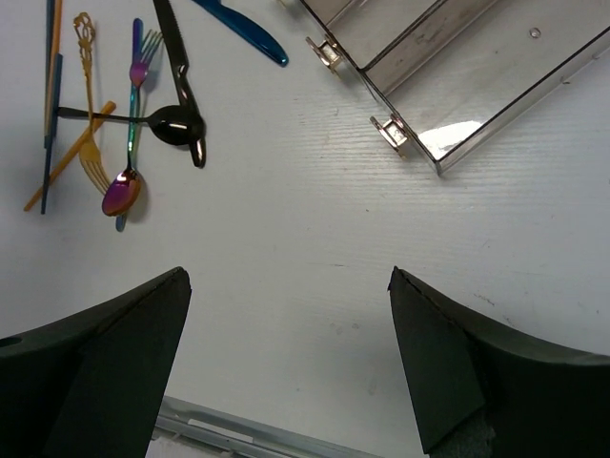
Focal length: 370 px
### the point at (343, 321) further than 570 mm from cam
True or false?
false

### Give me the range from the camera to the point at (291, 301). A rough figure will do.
The estimated depth of the point at (291, 301) from the camera is 333 mm.

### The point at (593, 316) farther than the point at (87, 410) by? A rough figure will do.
The extra depth of the point at (593, 316) over the point at (87, 410) is 172 mm.

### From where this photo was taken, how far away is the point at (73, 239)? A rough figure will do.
The image puts the point at (73, 239) at a depth of 431 mm.

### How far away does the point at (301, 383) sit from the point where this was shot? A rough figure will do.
The distance from the camera to the point at (301, 383) is 332 mm.

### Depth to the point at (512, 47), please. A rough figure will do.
Relative to the camera, the point at (512, 47) sits at a depth of 264 mm.

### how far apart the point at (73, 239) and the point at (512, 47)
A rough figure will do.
Between the point at (73, 239) and the point at (512, 47), the distance is 472 mm.

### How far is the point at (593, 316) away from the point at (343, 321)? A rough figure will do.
The Euclidean distance from the point at (593, 316) to the point at (343, 321) measures 177 mm.

